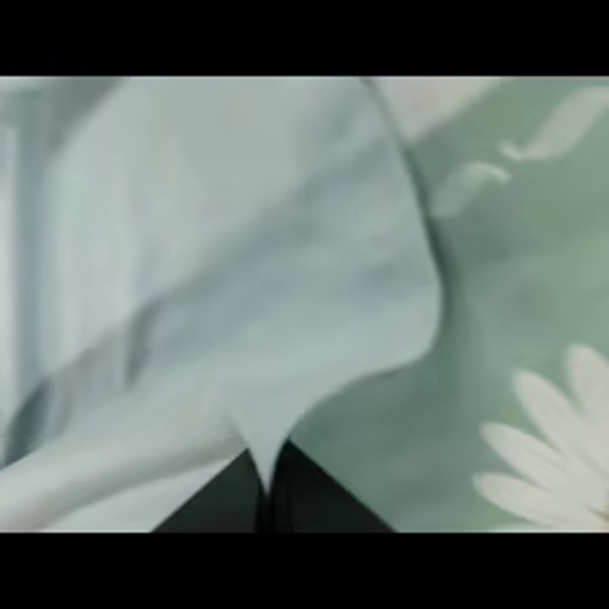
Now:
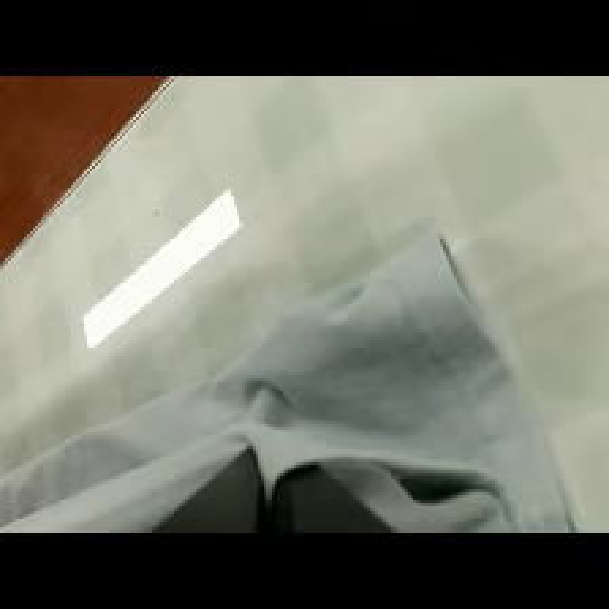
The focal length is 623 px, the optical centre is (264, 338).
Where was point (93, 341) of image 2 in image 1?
out of view
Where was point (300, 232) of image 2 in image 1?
out of view
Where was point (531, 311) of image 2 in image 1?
out of view
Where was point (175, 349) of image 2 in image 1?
out of view
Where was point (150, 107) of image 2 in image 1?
out of view
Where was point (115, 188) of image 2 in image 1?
out of view
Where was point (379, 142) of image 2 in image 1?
out of view
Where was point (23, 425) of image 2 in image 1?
out of view
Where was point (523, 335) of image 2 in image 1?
out of view
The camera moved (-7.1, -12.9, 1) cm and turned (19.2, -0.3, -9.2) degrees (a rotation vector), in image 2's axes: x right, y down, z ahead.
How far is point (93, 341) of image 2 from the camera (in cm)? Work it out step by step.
Match in image 1: out of view, so can't triangulate
Depth: about 41.4 cm
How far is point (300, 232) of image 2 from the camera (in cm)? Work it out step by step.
Match in image 1: out of view, so can't triangulate
Depth: about 30.5 cm
